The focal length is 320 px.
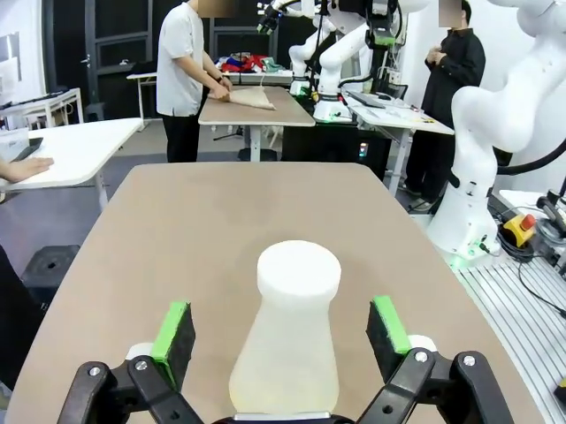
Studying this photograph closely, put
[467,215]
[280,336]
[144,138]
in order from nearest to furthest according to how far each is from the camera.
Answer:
[280,336] < [467,215] < [144,138]

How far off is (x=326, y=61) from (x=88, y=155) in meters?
1.250

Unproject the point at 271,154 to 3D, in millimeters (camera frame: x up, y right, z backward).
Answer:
(445, -67, -2177)

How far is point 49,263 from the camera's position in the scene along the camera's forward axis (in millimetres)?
1030

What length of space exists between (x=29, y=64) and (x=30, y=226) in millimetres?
3373

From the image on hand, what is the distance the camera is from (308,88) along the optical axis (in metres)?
2.296

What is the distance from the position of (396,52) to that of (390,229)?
14.000ft

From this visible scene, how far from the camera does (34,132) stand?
1.017 meters

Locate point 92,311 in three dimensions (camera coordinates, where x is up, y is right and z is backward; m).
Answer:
(-0.117, -0.238, -0.342)

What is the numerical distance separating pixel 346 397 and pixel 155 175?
615mm

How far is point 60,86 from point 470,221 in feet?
18.143

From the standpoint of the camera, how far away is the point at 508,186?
212.7 centimetres

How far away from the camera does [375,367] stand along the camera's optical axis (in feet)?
1.014

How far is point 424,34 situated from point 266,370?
168.08 inches

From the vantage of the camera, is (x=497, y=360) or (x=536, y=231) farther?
(x=536, y=231)

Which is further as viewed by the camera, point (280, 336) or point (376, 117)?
point (376, 117)

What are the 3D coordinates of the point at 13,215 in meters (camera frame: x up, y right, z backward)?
(0.022, -2.375, -2.119)

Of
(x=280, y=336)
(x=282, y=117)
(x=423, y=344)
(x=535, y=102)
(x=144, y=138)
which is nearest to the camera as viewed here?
(x=423, y=344)

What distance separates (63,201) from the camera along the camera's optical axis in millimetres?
2368

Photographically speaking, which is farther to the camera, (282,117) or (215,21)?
(215,21)

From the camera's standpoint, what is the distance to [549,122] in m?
1.614

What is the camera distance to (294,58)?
228.7 centimetres

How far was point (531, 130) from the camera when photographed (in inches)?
19.31
